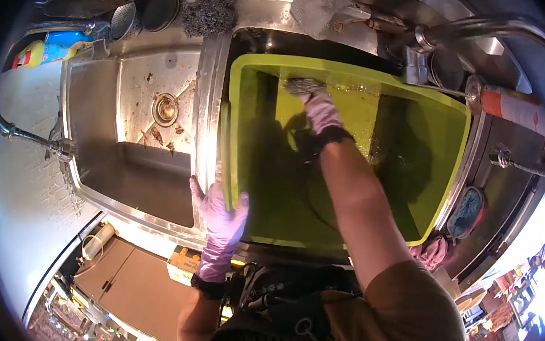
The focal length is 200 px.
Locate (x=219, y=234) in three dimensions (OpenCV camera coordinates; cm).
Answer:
(-9.5, 11.2, 33.0)

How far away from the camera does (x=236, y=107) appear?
274 mm

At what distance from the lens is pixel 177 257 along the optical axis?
1.320 meters

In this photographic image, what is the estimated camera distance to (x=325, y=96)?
1.274 ft

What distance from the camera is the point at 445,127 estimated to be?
0.312 meters

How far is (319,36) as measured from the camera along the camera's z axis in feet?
0.759

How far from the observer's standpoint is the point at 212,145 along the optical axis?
324mm

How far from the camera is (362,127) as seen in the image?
20.87 inches

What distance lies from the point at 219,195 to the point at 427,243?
0.486 m

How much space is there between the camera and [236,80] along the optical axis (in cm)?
25.7

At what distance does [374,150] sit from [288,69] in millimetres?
351

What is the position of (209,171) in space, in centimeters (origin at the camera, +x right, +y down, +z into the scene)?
(-11.3, 0.1, 34.4)

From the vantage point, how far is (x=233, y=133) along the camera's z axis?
0.293 m

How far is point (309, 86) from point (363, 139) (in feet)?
0.829

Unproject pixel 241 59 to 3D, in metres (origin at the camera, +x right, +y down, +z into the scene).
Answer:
(-0.045, -0.153, 0.241)
